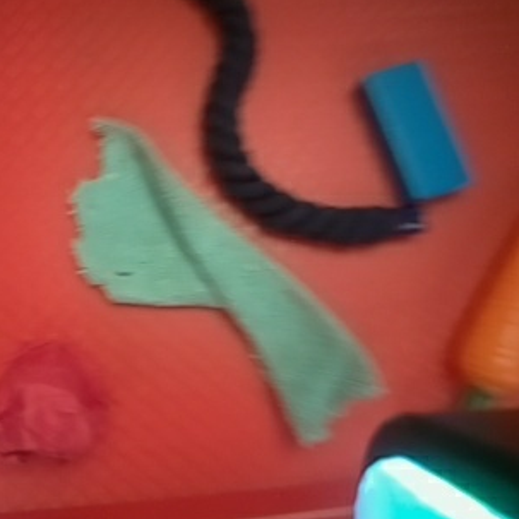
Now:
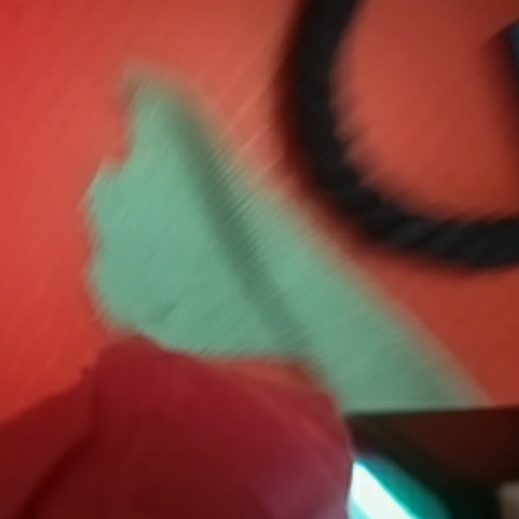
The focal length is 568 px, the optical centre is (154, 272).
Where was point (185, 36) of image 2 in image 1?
[139, 94]
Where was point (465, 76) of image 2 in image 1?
[332, 115]
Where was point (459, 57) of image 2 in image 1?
[328, 103]
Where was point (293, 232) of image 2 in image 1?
[213, 220]
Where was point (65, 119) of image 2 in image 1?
[60, 148]
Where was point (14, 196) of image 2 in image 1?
[24, 199]
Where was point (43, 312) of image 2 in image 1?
[41, 278]
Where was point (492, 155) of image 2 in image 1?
[355, 167]
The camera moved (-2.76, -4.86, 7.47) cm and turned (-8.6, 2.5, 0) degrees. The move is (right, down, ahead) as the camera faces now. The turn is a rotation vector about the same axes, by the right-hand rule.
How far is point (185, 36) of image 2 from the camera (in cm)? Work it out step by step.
Same point in image 1: (139, 94)
Lens distortion: small
With the camera's turn undone = (139, 94) rotated by (8.6, -2.5, 0) degrees = (112, -6)
Parallax in x = 112 - 185 = -73 px
Pixels from centre = 112 - 154 = -42 px
Depth = (focal length × move right - pixels from centre × move ahead) / parallax = (568 × (-2.76) - (-42) × 7.47) / (-73) = (-1567.68 - (-313.74)) / (-73) = -1253.94 / (-73) = 17.2 cm
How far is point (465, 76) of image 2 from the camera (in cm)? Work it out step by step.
Same point in image 1: (332, 115)
Lens distortion: too large to triangulate
Estimated depth ≈ 17.5 cm
